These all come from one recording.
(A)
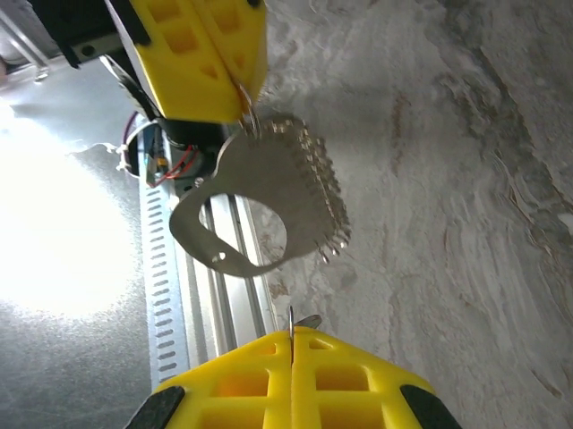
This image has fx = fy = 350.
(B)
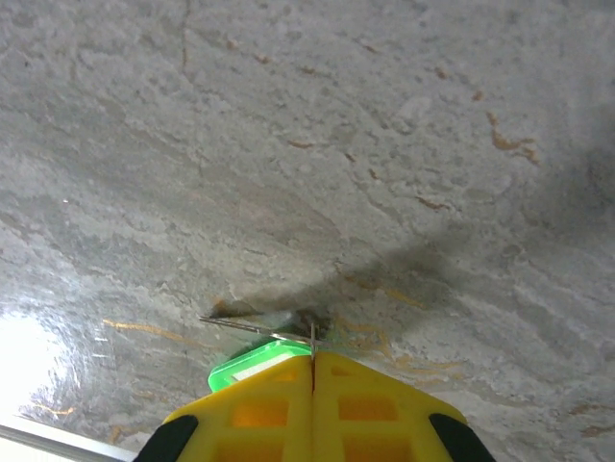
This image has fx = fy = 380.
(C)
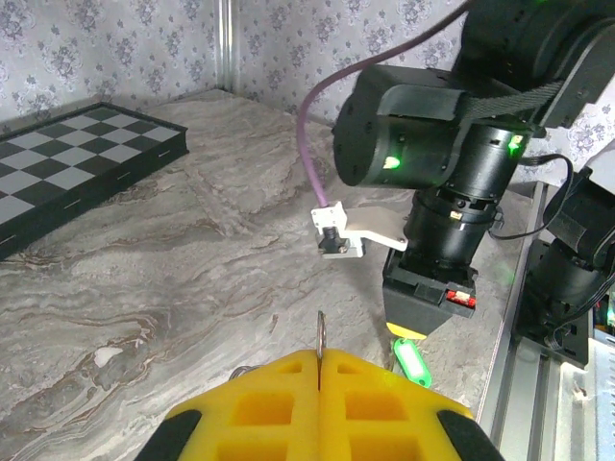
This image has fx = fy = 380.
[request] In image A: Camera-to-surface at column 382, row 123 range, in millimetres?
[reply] 414 mm
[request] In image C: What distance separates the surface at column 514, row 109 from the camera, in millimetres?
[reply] 206 mm
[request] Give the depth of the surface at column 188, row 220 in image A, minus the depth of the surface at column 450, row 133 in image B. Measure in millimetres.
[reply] 74 mm
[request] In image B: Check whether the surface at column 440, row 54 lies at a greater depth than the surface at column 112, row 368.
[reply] No
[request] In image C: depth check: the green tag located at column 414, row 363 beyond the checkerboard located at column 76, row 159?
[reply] No
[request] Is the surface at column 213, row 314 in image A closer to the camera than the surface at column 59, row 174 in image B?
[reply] No
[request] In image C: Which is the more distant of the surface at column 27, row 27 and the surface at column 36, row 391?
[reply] The surface at column 27, row 27
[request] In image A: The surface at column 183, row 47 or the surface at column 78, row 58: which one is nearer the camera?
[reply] The surface at column 183, row 47
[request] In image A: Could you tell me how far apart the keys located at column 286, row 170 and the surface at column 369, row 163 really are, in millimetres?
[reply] 258 mm
